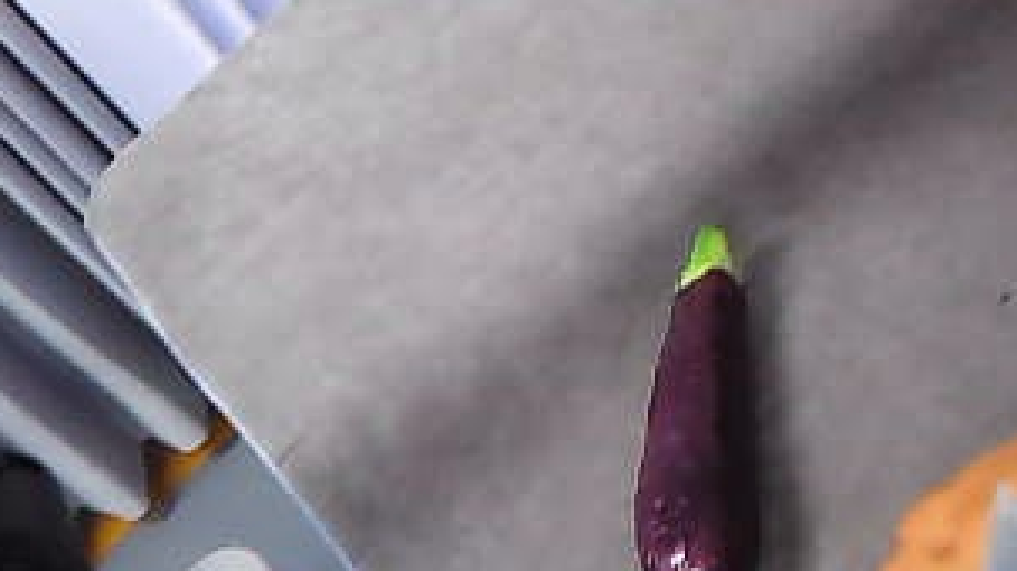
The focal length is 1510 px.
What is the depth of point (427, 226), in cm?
76.7
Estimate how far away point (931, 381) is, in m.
0.561
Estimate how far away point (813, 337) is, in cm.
60.1
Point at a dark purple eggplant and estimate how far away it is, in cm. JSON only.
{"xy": [696, 505], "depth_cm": 53.4}
